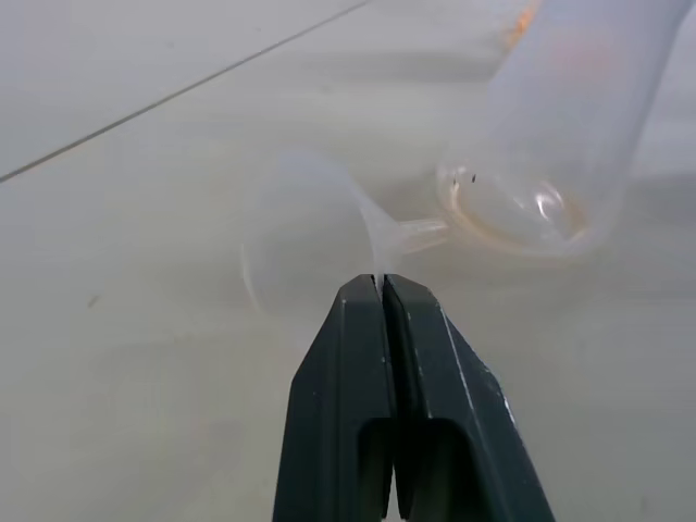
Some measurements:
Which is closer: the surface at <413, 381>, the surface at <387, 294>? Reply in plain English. The surface at <413, 381>, it seems.
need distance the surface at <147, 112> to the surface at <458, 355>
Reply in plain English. roughly 0.242 meters
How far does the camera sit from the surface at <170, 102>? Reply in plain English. Close to 0.254 meters.
